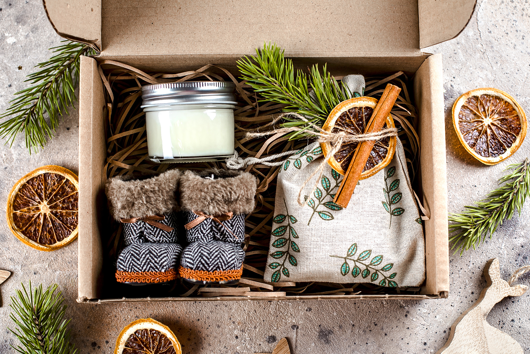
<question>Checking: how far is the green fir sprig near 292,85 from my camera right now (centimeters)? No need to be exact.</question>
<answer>Depth: 31 cm.</answer>
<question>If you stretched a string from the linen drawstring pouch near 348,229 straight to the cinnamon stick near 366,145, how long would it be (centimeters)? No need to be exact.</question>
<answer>Roughly 7 cm.</answer>
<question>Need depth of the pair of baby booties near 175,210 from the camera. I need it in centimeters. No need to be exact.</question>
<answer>32 cm.</answer>
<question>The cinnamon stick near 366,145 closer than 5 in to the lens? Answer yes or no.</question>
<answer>no</answer>
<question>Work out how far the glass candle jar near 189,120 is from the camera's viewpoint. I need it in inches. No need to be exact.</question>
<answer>It's roughly 12 in from the lens.</answer>
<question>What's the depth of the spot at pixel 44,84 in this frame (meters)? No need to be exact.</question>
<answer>0.34 m from the camera.</answer>
